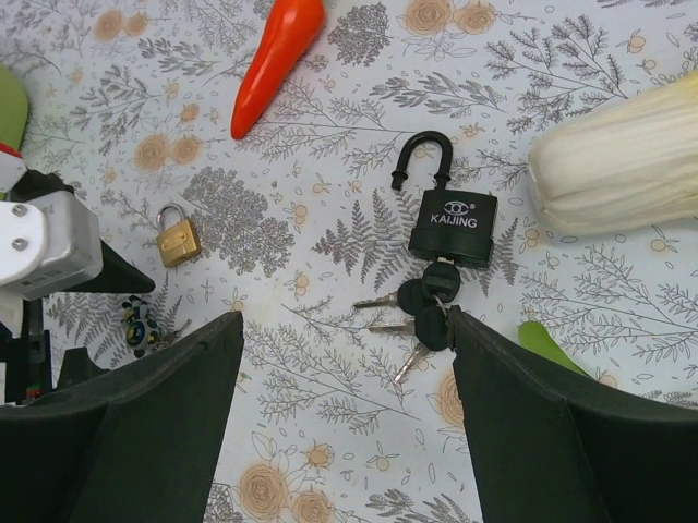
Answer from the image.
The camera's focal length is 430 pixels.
1. From the tips of the fingers, how far forward along the approach axis is the floral-printed table cover at pixel (x=132, y=82) (millimetres)?
354
2. What's the lateral misalignment of the white vegetable at pixel (x=616, y=169) relative to the jaws (millimetres)?
right 146
3. Estimate the distance between the fingertips and the small brass padlock at pixel (x=178, y=242). Measure in millimetres.
276
4. tcp to the black padlock at pixel (x=454, y=228) along the approach axis, how far
Measure in millimetres.
128
5. Is the floral-printed table cover at pixel (x=132, y=82) to the gripper's left or to its right?
left
6. Would a 53mm advance of the TCP along its approach vector fall short of the white vegetable at pixel (x=616, y=169)? True or false?
True
